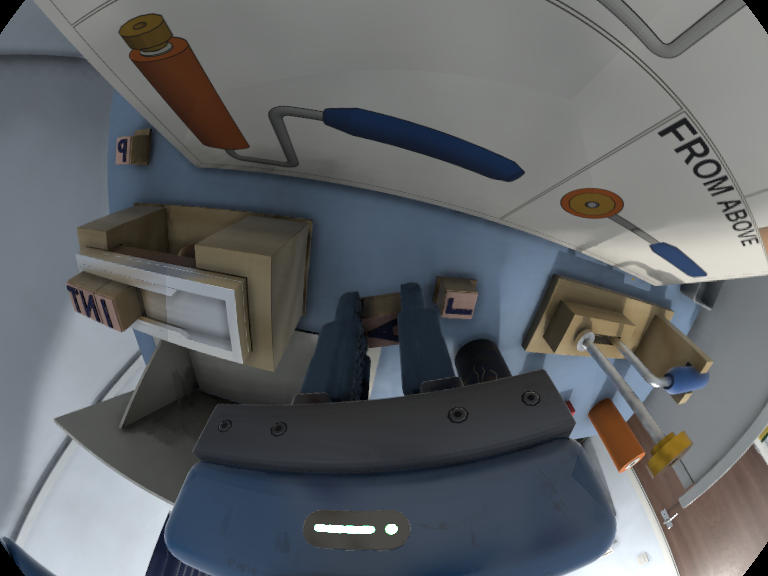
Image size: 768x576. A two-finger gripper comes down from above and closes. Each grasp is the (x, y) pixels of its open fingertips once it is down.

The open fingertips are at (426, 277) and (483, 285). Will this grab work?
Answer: Yes

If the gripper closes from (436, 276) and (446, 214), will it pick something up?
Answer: No

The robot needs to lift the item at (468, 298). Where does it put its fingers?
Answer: [[446, 329], [468, 251]]

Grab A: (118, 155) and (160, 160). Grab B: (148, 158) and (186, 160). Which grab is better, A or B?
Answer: A

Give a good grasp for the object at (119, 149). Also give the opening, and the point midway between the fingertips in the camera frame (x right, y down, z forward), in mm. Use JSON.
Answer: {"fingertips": [[127, 130], [154, 168]], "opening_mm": 53, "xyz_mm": [-193, -110, 138]}

